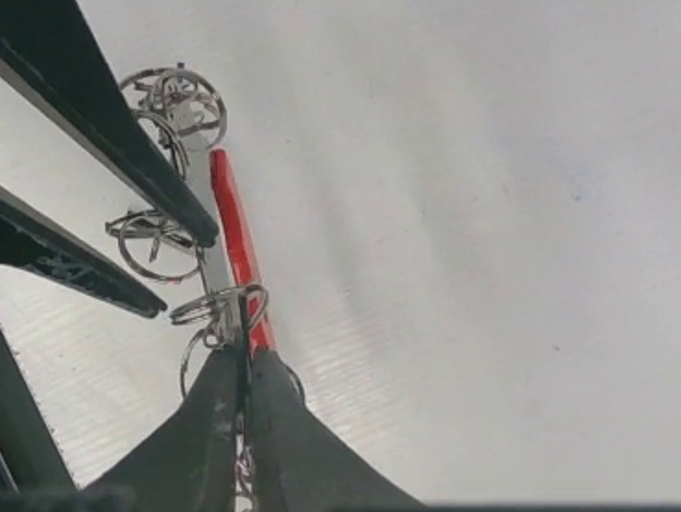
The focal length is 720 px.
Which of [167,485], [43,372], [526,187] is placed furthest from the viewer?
[526,187]

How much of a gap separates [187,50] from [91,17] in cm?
5.2

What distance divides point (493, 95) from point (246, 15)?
13.2 cm

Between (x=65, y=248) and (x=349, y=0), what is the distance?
0.276 m

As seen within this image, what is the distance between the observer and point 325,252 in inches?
14.69

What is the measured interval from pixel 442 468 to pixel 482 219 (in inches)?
5.17

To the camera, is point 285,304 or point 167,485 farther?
point 285,304

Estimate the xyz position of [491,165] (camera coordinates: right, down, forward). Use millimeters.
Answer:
(76, -46, 382)

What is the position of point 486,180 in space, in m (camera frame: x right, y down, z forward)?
(0.073, -0.039, 0.382)

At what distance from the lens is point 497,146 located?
38.2cm

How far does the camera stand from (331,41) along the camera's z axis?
372 millimetres

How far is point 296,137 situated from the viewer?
1.215 ft

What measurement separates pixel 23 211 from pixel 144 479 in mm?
68

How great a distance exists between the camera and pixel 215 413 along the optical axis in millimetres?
103

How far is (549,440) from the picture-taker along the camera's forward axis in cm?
38.8

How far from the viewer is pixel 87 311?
1.181 ft

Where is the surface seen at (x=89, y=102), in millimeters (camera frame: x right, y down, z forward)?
(-44, -27, 122)

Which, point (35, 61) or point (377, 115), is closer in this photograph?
point (35, 61)

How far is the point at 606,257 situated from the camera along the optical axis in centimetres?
38.9

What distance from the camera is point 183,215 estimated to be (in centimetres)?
15.4

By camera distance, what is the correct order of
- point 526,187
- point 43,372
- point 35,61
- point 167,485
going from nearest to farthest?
point 167,485
point 35,61
point 43,372
point 526,187

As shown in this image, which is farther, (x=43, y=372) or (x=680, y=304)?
(x=680, y=304)

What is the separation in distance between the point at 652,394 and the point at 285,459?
13.86 inches
